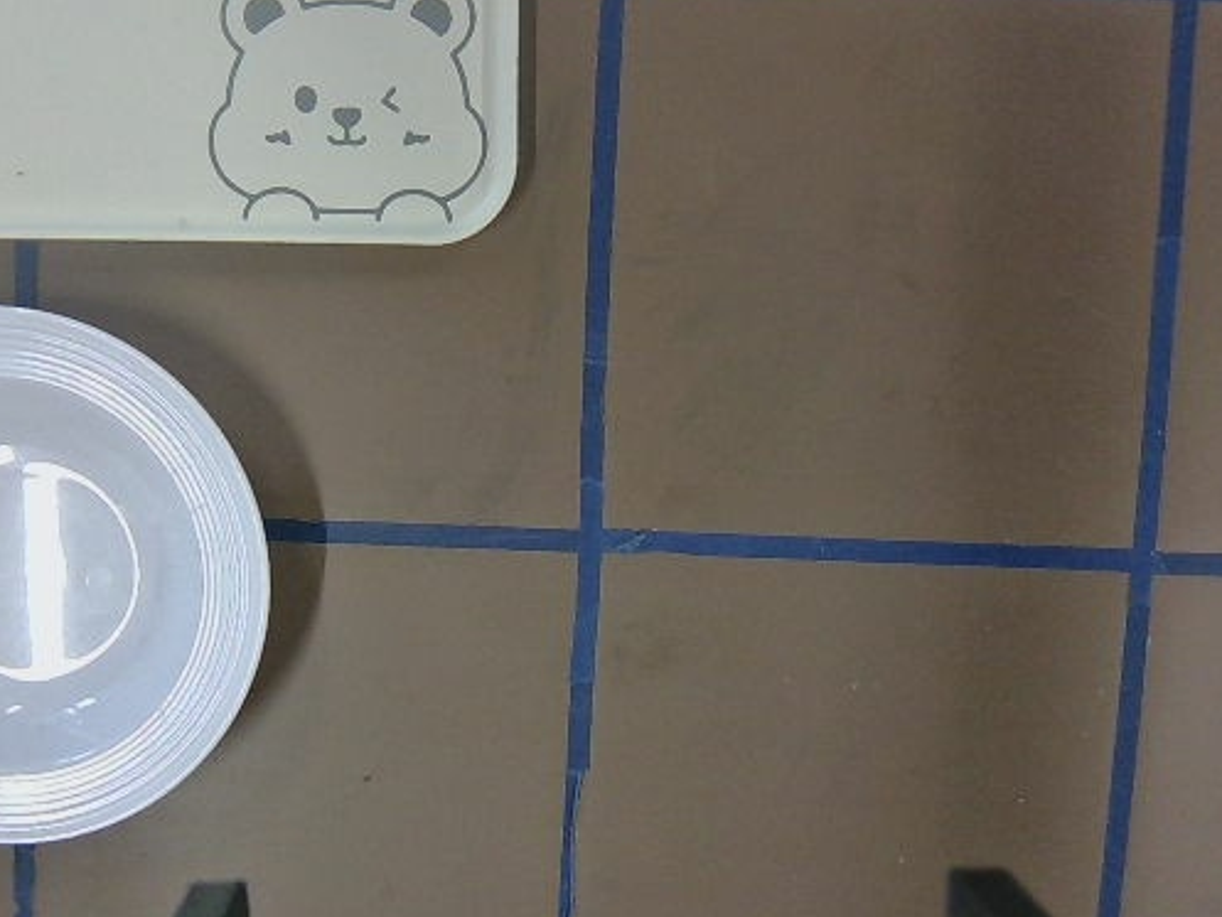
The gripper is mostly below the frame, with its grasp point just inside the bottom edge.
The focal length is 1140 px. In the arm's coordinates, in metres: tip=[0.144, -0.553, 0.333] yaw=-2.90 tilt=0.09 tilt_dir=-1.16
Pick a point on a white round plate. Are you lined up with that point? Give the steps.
White round plate: pixel (1, 544)
Going straight down, the gripper lands at: (549, 602)
Error right in the picture ≈ -0.235 m
Error up in the picture ≈ 0.031 m
Picture right, in the arm's axes = (cos(yaw), sin(yaw)) = (cos(-2.90), sin(-2.90)) = (-0.971, -0.239)
Picture up, in the arm's axes = (-sin(yaw), cos(yaw)) = (0.239, -0.971)
Move = error right * picture right + error up * picture up = -0.235 * (-0.971, -0.239) + 0.031 * (0.239, -0.971) = (0.236, 0.026) m
Goal = tip + move = (0.144, -0.553) + (0.236, 0.026) = (0.380, -0.527) m
Distance to move = sqrt(0.236^2 + 0.026^2) = 0.237 m
Lined up (within 0.02 m)? 0.237 >= 0.02, so no
